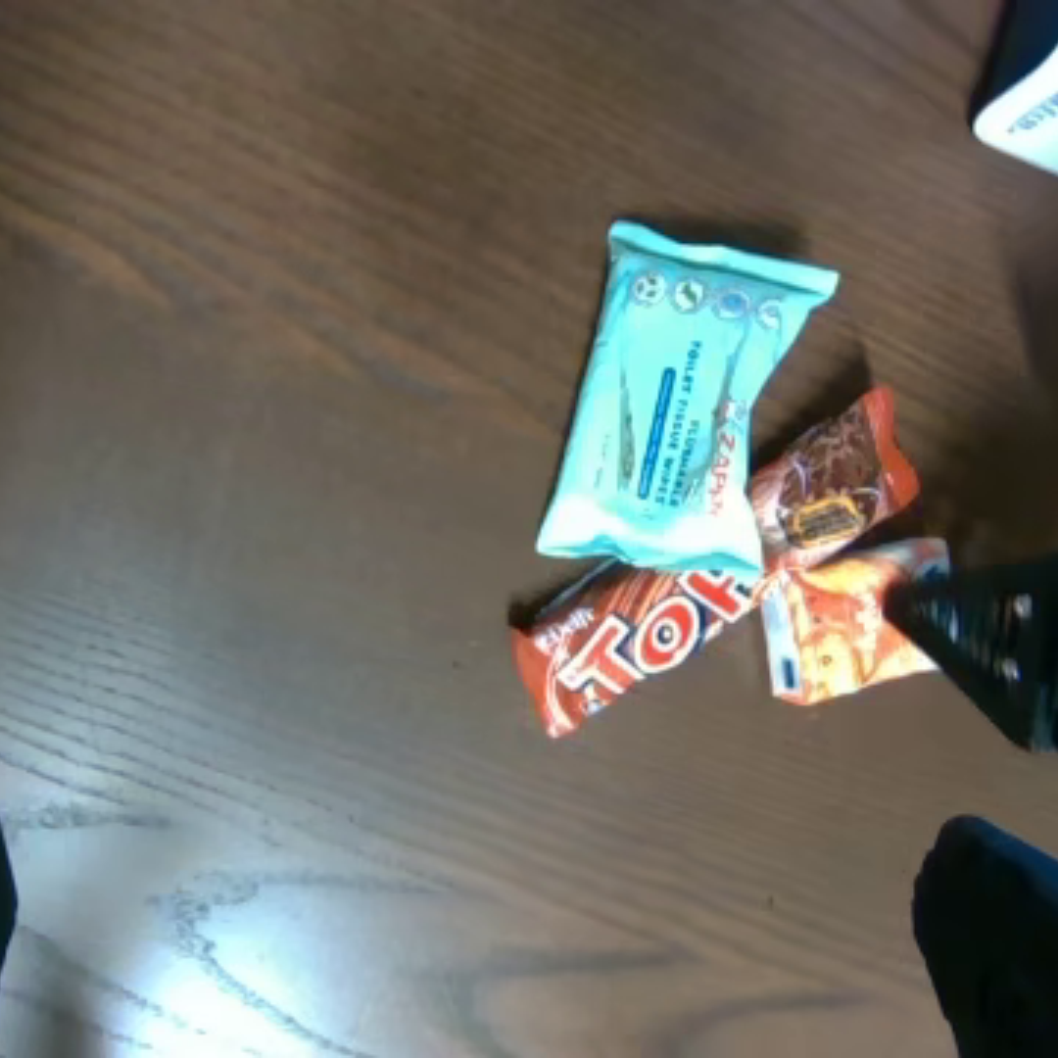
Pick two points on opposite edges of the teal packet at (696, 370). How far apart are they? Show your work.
Actual size: about 12.1 cm
Opposite edges: (650, 566), (725, 249)
Apparent size = sqrt((725 - 650)^2 + (566 - 249)^2) = 326 px
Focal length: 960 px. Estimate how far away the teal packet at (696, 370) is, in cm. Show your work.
Depth = focal length * actual size / apparent size = 960 * 12.1 / 326 = 35.6 cm
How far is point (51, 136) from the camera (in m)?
0.338
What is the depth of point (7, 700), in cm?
34.8
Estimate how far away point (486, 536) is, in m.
0.375
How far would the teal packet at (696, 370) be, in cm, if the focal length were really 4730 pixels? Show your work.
Depth = focal length * actual size / apparent size = 4730 * 12.1 / 326 = 175.6 cm
